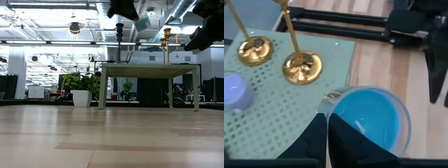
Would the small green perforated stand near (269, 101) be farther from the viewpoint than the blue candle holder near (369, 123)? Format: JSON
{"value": true}
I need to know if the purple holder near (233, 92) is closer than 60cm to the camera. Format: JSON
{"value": true}
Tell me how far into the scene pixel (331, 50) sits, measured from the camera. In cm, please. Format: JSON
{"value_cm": 32.5}
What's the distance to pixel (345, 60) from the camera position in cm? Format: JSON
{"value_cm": 31.4}
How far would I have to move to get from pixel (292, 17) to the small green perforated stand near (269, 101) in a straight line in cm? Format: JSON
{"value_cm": 37.3}
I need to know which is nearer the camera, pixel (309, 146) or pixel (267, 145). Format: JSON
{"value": "pixel (309, 146)"}
